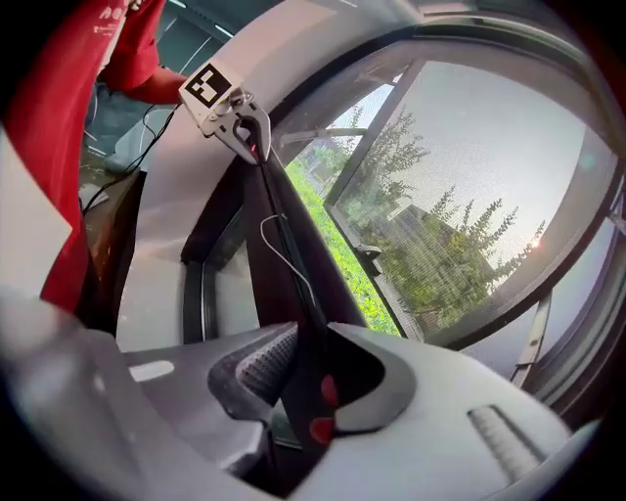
Prompt: Find any bar. Give the pixel, then the depth in centimetres.
Response: column 279, row 224, 15.4 centimeters

Prompt: Give the depth of the spot at pixel column 358, row 168 relative to the camera. Answer in centimetres. Digits only.
Response: 52.9

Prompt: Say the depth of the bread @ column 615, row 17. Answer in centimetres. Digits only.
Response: bread not visible

Prompt: Report the depth value at the spot at pixel column 358, row 215. Answer in centimetres. Digits only.
Response: 53.7

